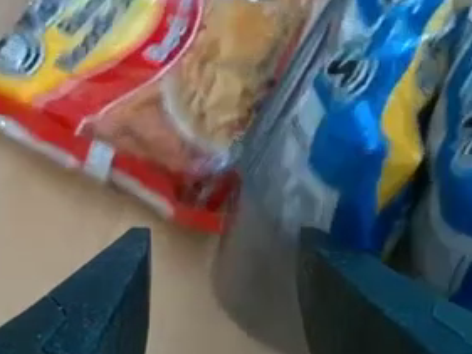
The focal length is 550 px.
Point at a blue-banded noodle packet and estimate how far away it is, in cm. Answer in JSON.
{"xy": [346, 140], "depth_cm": 10.9}
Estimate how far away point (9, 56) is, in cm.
20.0
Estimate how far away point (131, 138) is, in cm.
19.0
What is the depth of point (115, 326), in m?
0.07
